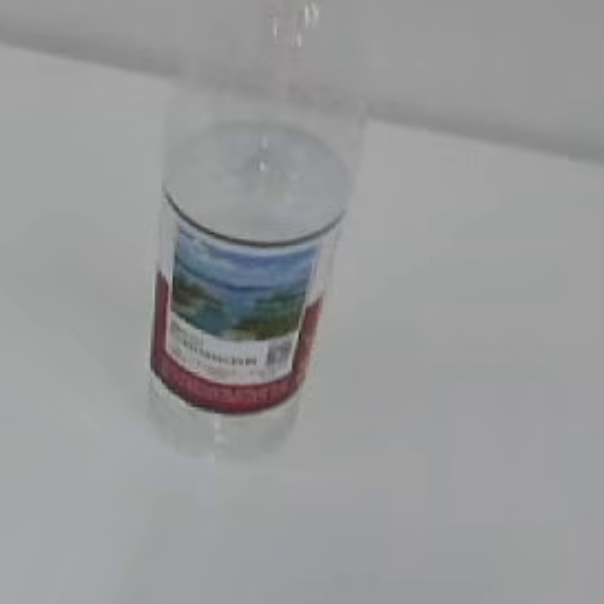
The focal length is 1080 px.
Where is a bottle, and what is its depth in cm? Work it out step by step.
Position in the image: (264, 140)
Edges: (165, 199), (344, 211)
Span in pixels = √((344 − 165)² + (211 − 199)²) = 179 px
Actual span ≈ 5.7 cm
Depth = focal length × actual span ÷ span in pixels = 1080 × 5.7 ÷ 179 = 34.4 cm
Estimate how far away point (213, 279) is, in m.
0.360
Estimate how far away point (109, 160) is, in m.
0.560
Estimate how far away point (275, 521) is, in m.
0.429
